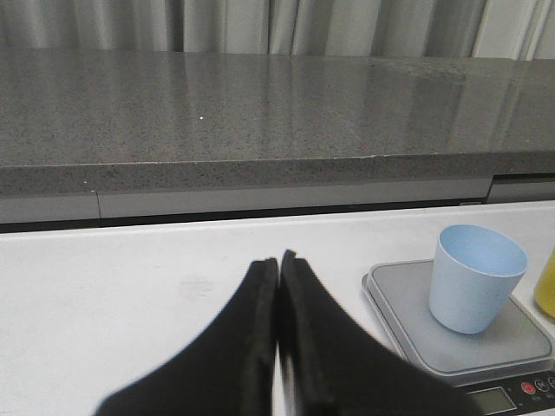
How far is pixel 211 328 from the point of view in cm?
8.2

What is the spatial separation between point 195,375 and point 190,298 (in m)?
0.422

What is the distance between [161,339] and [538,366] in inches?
13.86

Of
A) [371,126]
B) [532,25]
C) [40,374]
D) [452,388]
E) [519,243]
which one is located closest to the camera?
[452,388]

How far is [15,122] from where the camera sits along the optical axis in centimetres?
62.0

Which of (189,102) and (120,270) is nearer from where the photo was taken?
(120,270)

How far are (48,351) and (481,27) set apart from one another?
127.5cm

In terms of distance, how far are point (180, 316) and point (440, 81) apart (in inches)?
31.66

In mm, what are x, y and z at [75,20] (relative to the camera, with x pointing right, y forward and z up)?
(-484, 1025, 403)

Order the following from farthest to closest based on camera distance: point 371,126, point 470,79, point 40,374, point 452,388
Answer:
point 470,79
point 371,126
point 40,374
point 452,388

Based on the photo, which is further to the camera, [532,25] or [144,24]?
[532,25]

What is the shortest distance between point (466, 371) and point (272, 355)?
13.43 inches

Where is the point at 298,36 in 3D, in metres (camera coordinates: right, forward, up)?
(0.054, 1.116, 0.397)

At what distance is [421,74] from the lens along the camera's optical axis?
1.023 m

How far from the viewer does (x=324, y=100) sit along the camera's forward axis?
807 millimetres

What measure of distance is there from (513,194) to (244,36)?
2.396 feet

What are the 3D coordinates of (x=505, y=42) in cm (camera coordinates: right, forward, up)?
(64.8, 122.5, 41.7)

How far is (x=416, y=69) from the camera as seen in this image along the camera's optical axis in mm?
1066

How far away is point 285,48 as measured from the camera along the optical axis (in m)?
1.123

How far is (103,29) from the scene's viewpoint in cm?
102.4

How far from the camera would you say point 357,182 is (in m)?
0.620

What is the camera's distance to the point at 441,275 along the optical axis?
0.379 meters

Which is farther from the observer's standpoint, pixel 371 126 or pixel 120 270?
pixel 371 126
